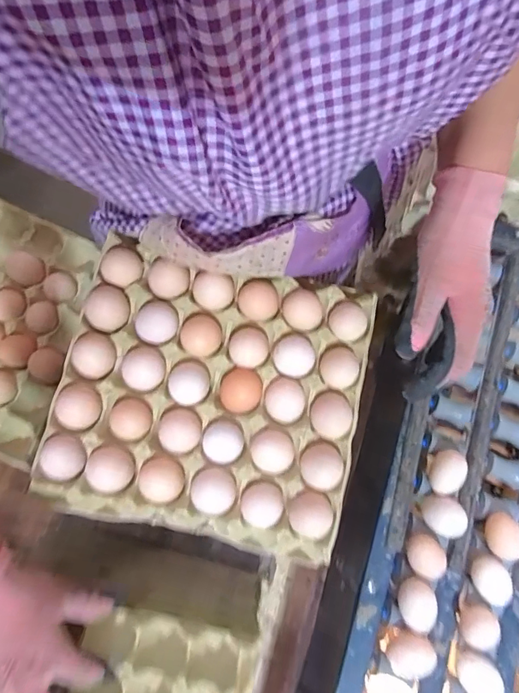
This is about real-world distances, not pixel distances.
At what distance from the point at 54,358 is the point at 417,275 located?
17.87 inches

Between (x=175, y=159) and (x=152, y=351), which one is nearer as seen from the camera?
(x=175, y=159)

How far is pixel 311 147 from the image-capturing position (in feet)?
0.817

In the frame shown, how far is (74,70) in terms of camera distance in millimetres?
179

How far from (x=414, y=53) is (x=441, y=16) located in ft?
0.055

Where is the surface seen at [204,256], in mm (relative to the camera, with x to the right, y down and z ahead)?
(-48, -78, 367)

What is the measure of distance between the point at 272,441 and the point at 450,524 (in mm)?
251

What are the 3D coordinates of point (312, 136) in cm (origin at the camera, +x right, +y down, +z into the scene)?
(3.0, -11.9, 24.2)

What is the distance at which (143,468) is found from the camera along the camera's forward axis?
404mm

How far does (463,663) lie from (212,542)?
0.390m

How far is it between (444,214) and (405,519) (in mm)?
360

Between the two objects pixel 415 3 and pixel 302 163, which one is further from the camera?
pixel 302 163

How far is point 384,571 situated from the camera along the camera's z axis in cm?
50.5

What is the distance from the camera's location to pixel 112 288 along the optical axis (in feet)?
1.422

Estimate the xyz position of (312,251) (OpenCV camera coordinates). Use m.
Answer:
(0.052, -0.093, 0.418)

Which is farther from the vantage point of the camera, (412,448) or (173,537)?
(173,537)

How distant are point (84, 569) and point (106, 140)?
0.502 meters

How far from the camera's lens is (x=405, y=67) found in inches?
8.35

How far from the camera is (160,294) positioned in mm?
439

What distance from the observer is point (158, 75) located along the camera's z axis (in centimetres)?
18.0

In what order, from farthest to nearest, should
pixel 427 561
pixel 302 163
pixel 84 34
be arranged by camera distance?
pixel 427 561 → pixel 302 163 → pixel 84 34

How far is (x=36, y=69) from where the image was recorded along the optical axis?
0.620ft

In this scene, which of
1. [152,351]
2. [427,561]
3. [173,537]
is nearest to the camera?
[152,351]
